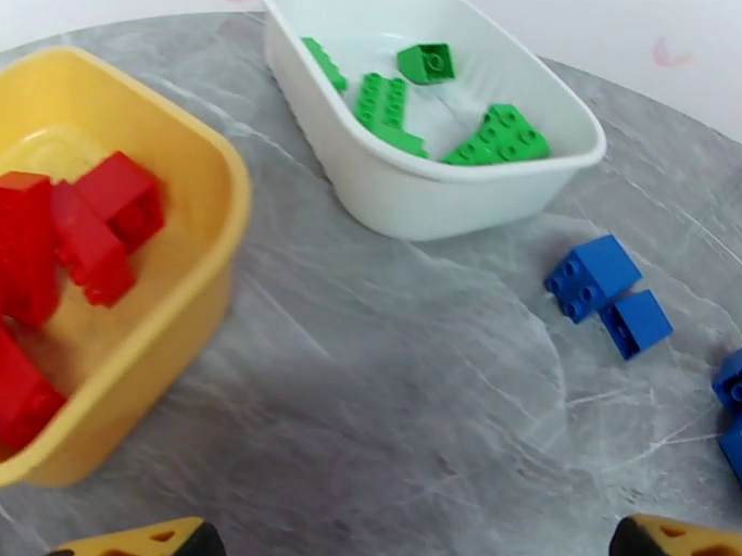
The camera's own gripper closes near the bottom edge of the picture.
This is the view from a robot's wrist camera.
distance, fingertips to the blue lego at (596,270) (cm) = 18
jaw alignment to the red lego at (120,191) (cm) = 14 left; 6 up
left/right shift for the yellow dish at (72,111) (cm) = 22 left
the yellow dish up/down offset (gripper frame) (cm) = 11 up
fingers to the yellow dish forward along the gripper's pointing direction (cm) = 18
